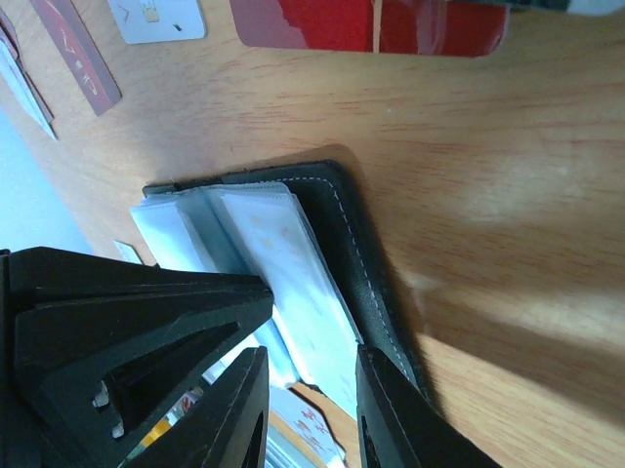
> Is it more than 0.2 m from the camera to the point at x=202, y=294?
no
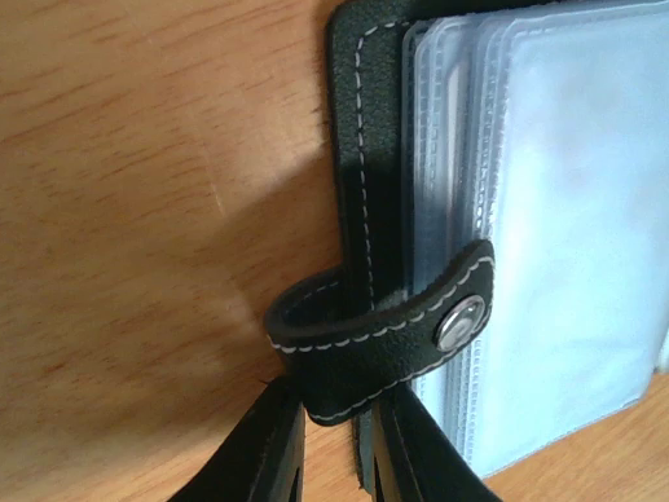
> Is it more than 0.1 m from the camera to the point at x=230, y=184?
no
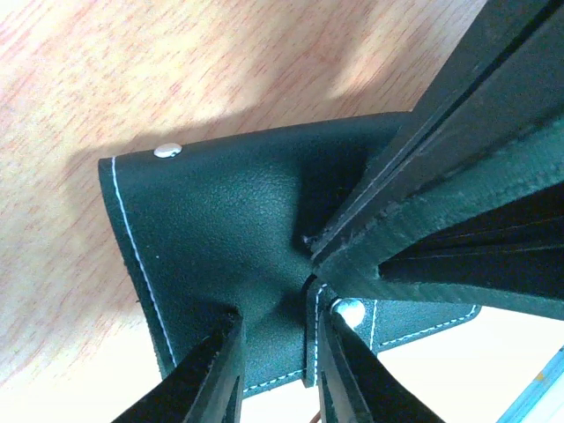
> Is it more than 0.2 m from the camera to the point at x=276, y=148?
no
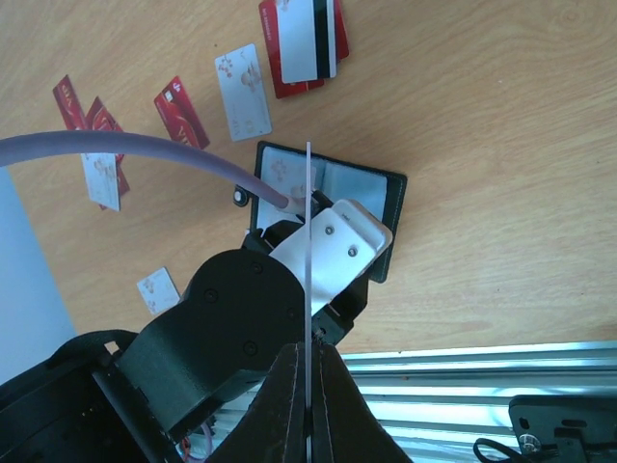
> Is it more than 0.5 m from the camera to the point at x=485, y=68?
no
